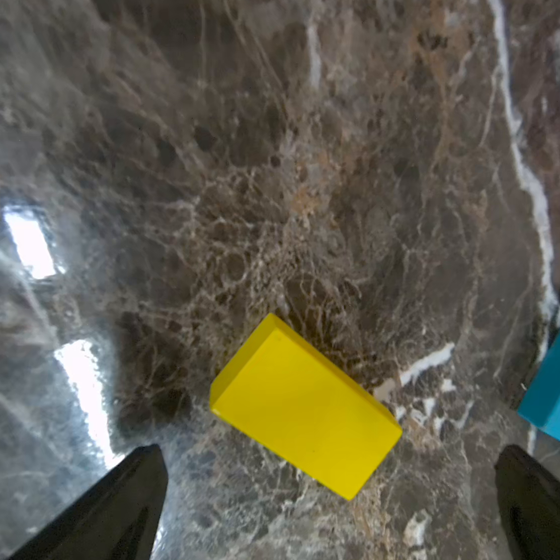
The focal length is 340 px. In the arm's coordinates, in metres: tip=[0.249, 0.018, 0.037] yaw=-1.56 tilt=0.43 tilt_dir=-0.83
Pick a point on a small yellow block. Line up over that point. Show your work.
Small yellow block: pixel (281, 393)
Where the gripper would land: (312, 432)
Error right in the picture ≈ -0.009 m
Error up in the picture ≈ 0.015 m
Picture right, in the arm's axes = (cos(yaw), sin(yaw)) = (cos(-1.56), sin(-1.56)) = (0.011, -1.000)
Picture up, in the arm's axes = (-sin(yaw), cos(yaw)) = (1.000, 0.011)
Move = error right × picture right + error up × picture up = -0.009 × (0.011, -1.000) + 0.015 × (1.000, 0.011) = (0.015, 0.009) m
Target = tip + move = (0.249, 0.018) + (0.015, 0.009) = (0.264, 0.027) m
Length of the move = √(0.015² + 0.009²) = 0.017 m
Lined up before moving (within 0.02 m)? 0.017 < 0.02, so yes
